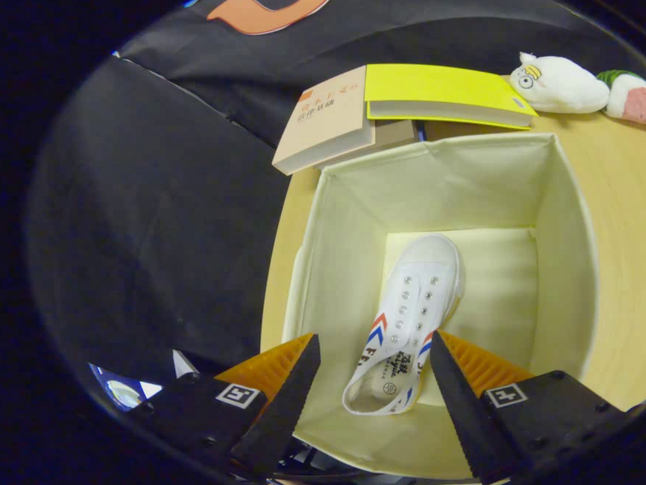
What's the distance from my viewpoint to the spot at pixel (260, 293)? 33.2 inches
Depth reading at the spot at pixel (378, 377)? 8.8 inches
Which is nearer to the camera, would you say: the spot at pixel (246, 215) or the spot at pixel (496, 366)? the spot at pixel (496, 366)
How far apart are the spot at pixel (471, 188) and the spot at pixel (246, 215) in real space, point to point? 28.6 inches
